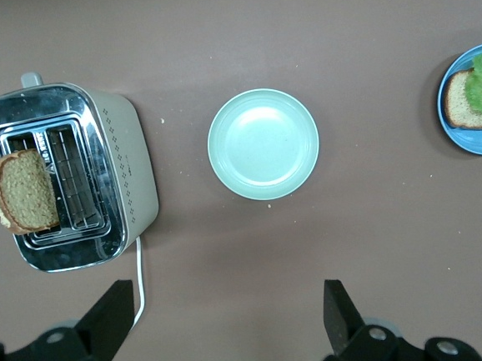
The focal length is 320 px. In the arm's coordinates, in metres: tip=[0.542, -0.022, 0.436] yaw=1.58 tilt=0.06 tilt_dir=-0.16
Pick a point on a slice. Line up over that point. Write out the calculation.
Slice: pixel (20, 193)
Where the gripper would land: (247, 164)
Gap right in the image ≈ -0.278 m
Gap up in the image ≈ -0.004 m
Image right, in the arm's axes = (cos(yaw), sin(yaw)) = (cos(1.58), sin(1.58)) = (-0.009, 1.000)
Image up, in the arm's axes = (-sin(yaw), cos(yaw)) = (-1.000, -0.009)
Move = gap right × image right + gap up × image up = -0.278 × (-0.009, 1.000) + (-0.004) × (-1.000, -0.009) = (0.007, -0.278) m
New position = tip + move = (0.542, -0.022) + (0.007, -0.278) = (0.549, -0.300) m
Length of the move = √(0.007² + (-0.278)²) = 0.278 m
Lined up to begin with (within 0.02 m)? 0.278 ≥ 0.02, so no
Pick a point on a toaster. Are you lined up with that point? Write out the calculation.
Toaster: pixel (85, 132)
Where the gripper would land: (247, 164)
Gap right in the image ≈ -0.203 m
Gap up in the image ≈ 0.070 m
Image right, in the arm's axes = (cos(yaw), sin(yaw)) = (cos(1.58), sin(1.58)) = (-0.009, 1.000)
Image up, in the arm's axes = (-sin(yaw), cos(yaw)) = (-1.000, -0.009)
Move = gap right × image right + gap up × image up = -0.203 × (-0.009, 1.000) + 0.070 × (-1.000, -0.009) = (-0.068, -0.204) m
New position = tip + move = (0.542, -0.022) + (-0.068, -0.204) = (0.474, -0.226) m
Length of the move = √((-0.068)² + (-0.204)²) = 0.215 m
Lined up (within 0.02 m)? 0.215 ≥ 0.02, so no
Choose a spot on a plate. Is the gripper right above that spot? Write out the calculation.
Plate: pixel (263, 144)
Where the gripper would land: (247, 164)
Gap right in the image ≈ 0.029 m
Gap up in the image ≈ 0.035 m
Image right, in the arm's axes = (cos(yaw), sin(yaw)) = (cos(1.58), sin(1.58)) = (-0.009, 1.000)
Image up, in the arm's axes = (-sin(yaw), cos(yaw)) = (-1.000, -0.009)
Move = gap right × image right + gap up × image up = 0.029 × (-0.009, 1.000) + 0.035 × (-1.000, -0.009) = (-0.035, 0.029) m
New position = tip + move = (0.542, -0.022) + (-0.035, 0.029) = (0.507, 0.007) m
Length of the move = √((-0.035)² + 0.029²) = 0.045 m
Lined up (within 0.02 m)? 0.045 ≥ 0.02, so no
